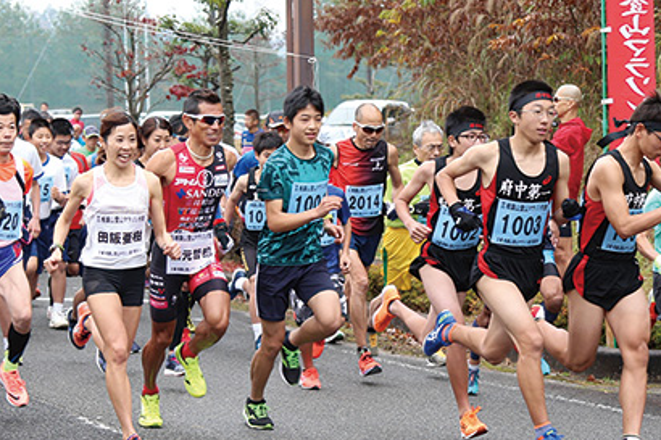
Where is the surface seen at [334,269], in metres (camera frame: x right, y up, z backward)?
(0.04, -0.45, -11.26)

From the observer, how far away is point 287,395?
9292 mm

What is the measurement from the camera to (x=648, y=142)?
22.4 feet

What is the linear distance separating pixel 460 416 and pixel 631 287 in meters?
1.48

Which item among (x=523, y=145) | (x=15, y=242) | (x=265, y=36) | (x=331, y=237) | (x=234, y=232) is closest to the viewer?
(x=523, y=145)

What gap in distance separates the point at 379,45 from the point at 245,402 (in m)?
20.9

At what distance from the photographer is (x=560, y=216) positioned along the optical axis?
697 centimetres

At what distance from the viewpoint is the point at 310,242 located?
25.8 feet

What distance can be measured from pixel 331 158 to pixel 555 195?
153cm

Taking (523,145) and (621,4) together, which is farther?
(621,4)

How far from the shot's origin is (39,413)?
27.8 feet

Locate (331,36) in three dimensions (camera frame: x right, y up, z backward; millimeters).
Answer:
(22, 4610, -31114)

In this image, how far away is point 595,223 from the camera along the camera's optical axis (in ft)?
23.2

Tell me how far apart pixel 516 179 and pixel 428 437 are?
5.97ft

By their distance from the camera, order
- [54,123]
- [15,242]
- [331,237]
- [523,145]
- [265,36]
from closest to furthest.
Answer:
[523,145], [15,242], [331,237], [54,123], [265,36]

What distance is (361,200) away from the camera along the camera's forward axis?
10.3m

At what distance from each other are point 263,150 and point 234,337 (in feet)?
6.49

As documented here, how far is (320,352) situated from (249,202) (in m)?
1.40

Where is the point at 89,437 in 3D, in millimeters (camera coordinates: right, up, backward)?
(-1486, -1343, -7690)

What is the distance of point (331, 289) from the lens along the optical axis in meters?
7.88

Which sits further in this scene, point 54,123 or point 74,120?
point 74,120

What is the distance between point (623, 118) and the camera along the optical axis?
11159 millimetres

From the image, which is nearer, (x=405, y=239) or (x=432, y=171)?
(x=432, y=171)
